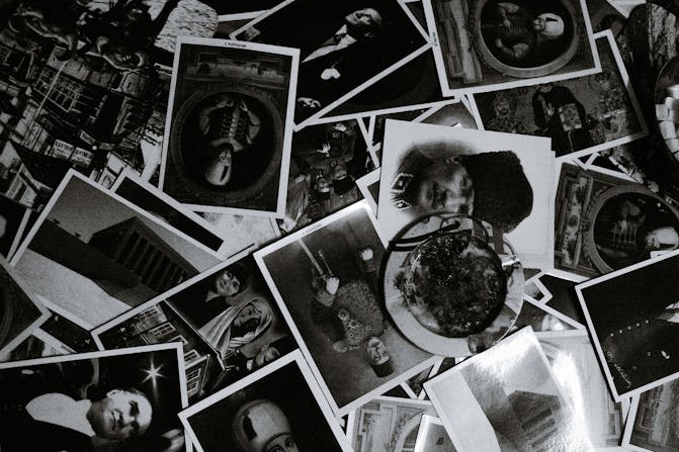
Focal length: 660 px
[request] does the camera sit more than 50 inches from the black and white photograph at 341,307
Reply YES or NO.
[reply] NO
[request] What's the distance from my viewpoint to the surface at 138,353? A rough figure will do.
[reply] 21 inches
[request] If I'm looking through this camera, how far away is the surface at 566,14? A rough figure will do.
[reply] 23 inches
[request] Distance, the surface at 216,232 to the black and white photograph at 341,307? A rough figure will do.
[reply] 5 inches
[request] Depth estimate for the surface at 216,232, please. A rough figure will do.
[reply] 21 inches
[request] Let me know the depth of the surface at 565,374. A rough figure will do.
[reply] 22 inches
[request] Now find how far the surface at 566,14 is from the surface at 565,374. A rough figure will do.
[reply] 12 inches
